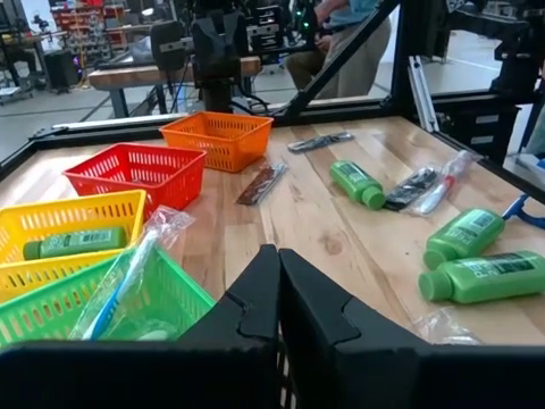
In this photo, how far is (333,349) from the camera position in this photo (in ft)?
0.19

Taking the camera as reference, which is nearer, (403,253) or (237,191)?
(403,253)

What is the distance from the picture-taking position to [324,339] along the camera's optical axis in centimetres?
6.1

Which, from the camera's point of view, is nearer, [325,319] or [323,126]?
[325,319]

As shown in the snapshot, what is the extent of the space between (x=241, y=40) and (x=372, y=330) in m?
0.52

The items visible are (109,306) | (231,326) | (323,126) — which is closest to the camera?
(231,326)

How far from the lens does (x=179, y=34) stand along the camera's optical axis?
505 mm

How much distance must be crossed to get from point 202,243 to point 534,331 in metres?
0.34

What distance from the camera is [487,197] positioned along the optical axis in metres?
0.53

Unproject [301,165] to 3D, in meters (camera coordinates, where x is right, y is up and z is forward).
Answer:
(0.050, 0.070, 0.669)

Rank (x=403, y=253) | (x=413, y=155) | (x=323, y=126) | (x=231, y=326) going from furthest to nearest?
(x=323, y=126) → (x=413, y=155) → (x=403, y=253) → (x=231, y=326)

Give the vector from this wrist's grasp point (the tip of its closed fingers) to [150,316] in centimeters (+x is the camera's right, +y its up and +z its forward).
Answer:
(-11.7, -8.5, 22.7)

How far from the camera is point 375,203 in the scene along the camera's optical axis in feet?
1.67

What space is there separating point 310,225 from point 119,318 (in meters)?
0.26

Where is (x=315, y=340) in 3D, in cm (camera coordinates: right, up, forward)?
(0.8, -2.4, 6.7)

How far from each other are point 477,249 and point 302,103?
57.9cm

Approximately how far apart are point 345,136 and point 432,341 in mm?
542

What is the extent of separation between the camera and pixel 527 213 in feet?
1.58

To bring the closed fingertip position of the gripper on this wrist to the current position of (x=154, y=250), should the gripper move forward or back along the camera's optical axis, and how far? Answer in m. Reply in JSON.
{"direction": "forward", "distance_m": 0.217}

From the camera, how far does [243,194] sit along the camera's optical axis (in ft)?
1.88

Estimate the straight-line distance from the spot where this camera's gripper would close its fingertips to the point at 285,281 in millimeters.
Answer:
25

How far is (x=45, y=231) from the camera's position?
1.460ft

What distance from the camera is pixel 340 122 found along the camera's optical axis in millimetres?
897

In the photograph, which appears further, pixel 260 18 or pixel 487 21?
pixel 487 21

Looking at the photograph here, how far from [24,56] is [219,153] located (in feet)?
14.59

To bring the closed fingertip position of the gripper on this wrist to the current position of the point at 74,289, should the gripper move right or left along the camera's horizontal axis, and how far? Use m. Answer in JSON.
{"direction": "left", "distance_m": 0.172}

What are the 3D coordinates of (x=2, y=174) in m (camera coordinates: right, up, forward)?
(-0.542, 0.061, 0.693)
